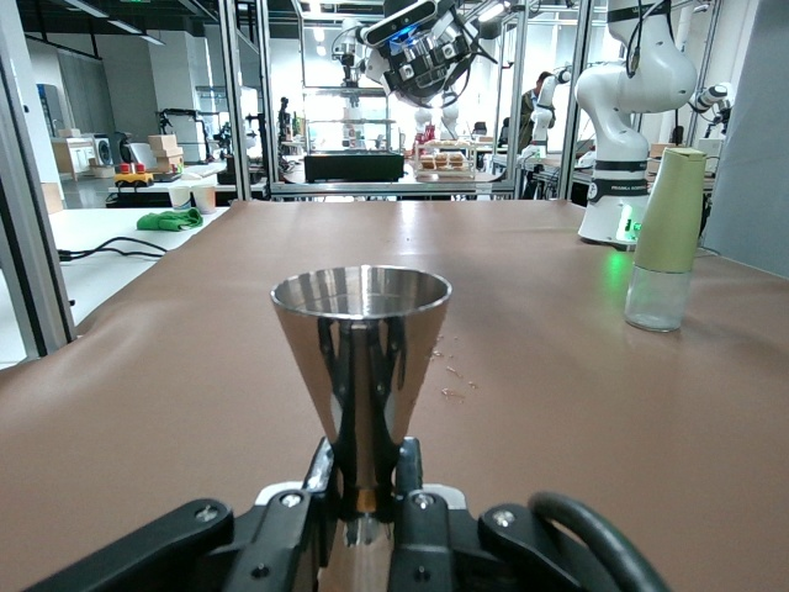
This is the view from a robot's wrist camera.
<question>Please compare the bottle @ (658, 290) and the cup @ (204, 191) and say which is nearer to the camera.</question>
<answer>the bottle</answer>
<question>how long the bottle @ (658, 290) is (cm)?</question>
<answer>23.4 cm</answer>
